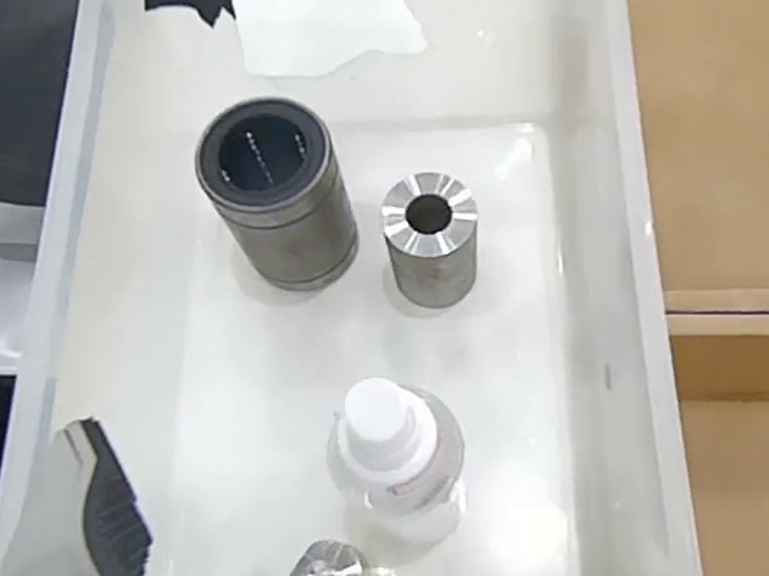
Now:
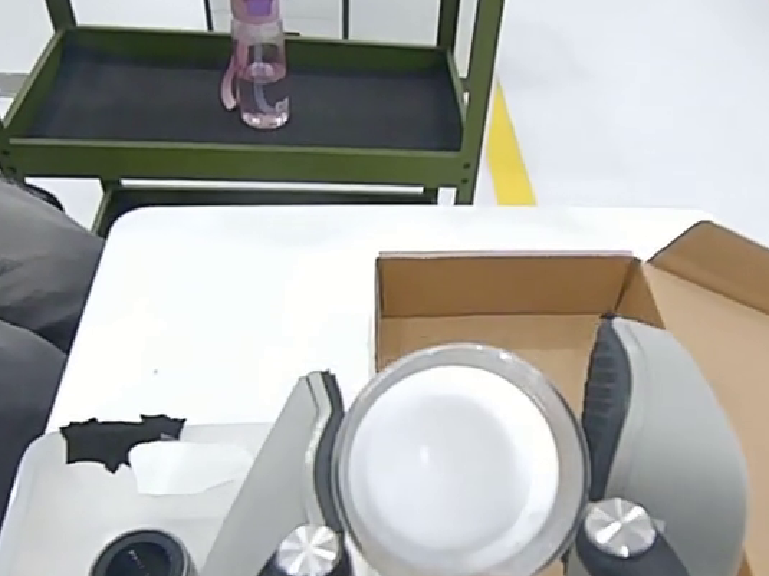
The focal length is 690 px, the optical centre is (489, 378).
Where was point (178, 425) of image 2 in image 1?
out of view
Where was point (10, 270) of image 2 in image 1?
out of view
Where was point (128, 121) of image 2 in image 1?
out of view
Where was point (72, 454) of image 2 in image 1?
out of view
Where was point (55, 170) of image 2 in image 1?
out of view
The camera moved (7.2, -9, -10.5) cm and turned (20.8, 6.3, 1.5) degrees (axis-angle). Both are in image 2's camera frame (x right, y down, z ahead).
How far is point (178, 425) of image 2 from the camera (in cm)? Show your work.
Match in image 1: out of view, so can't triangulate
Depth by eye: about 38.3 cm
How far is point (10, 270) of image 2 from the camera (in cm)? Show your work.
Match in image 1: out of view, so can't triangulate
Depth by eye: about 65.3 cm
